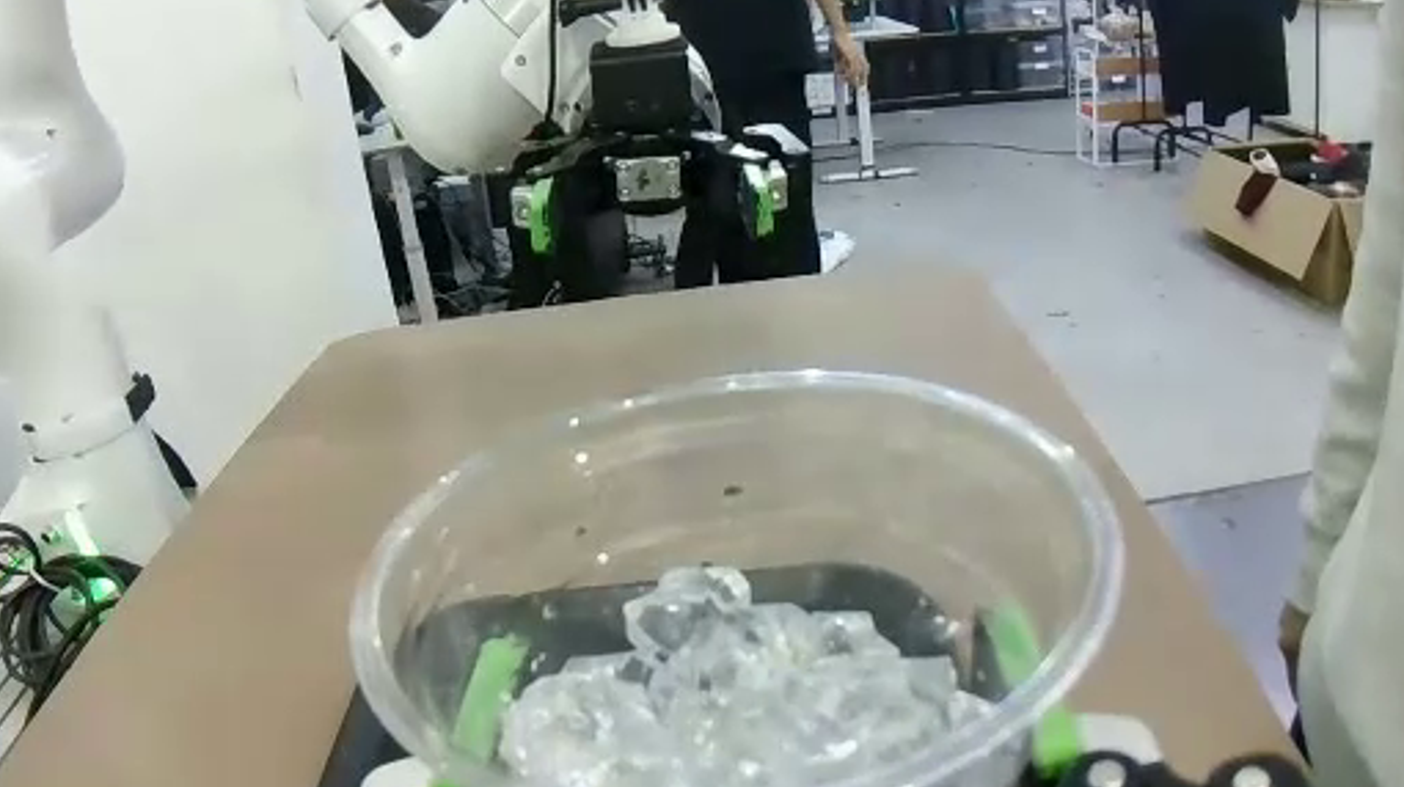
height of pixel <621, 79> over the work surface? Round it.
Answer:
It's 24 cm up.
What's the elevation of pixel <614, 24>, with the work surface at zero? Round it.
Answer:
Its height is 26 cm.
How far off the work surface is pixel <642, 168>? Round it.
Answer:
Its height is 20 cm.
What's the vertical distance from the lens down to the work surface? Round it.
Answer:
It's 30 cm up.
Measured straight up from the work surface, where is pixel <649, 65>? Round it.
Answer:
It's 24 cm up.
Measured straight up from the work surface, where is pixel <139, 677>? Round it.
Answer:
It's 0 cm up.
